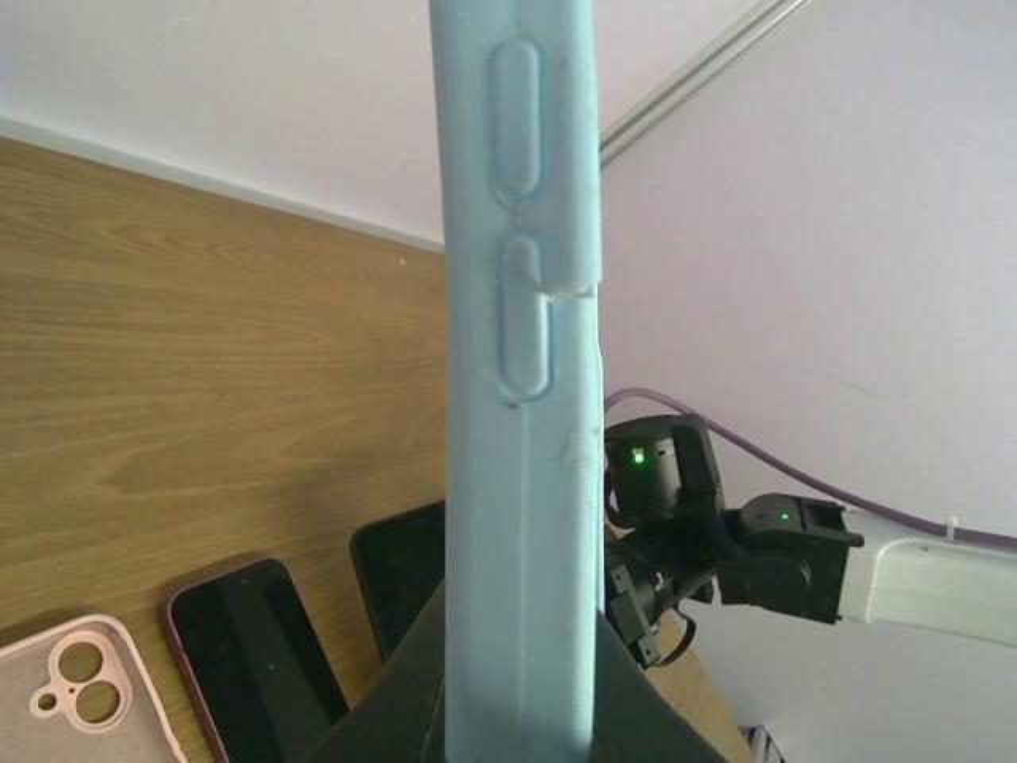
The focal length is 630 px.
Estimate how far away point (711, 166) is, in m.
0.762
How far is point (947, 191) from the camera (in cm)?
65.7
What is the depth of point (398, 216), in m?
0.725
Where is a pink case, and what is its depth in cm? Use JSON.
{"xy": [43, 730], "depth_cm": 23.0}
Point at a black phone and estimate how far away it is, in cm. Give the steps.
Pixel: (259, 679)
Endpoints: (192, 696), (317, 641)
Apparent span = sqrt((317 - 192)^2 + (696 - 641)^2) = 137 px
Actual span: about 6.8 cm
Distance from the camera = focal length * actual span / apparent span = 630 * 6.8 / 137 = 31.3 cm
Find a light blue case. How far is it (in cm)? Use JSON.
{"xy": [514, 62], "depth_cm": 5.4}
